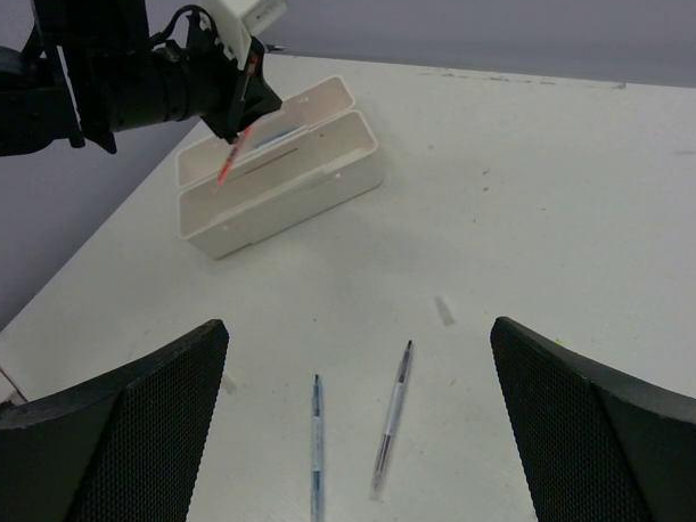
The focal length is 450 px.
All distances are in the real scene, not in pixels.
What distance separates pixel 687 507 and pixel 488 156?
0.524 metres

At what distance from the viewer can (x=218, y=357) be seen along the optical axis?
0.142 metres

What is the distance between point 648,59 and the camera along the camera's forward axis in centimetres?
52.7

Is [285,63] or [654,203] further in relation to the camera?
[285,63]

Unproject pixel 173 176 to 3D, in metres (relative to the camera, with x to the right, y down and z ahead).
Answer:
(-0.291, -0.142, 0.758)

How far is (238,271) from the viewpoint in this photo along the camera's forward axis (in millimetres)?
578

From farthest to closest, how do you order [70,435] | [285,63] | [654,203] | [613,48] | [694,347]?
[285,63], [613,48], [654,203], [694,347], [70,435]

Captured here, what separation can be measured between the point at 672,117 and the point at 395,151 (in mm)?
320

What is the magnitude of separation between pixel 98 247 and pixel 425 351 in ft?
1.838

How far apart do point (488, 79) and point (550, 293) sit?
0.353 metres

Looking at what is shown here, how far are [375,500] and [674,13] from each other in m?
0.590

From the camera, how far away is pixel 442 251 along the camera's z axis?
1.600 feet

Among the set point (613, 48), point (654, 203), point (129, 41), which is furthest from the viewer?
point (613, 48)

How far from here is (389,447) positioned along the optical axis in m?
0.389

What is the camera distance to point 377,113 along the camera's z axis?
2.182 feet

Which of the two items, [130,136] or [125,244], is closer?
[125,244]

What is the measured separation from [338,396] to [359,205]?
24.4cm

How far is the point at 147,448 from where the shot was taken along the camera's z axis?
0.096 meters

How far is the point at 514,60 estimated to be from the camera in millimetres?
630

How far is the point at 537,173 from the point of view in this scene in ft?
1.648

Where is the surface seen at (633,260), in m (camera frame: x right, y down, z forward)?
(0.268, 0.000, 0.407)

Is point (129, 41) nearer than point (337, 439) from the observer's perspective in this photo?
Yes

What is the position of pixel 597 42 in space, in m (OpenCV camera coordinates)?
(0.312, -0.273, 0.547)
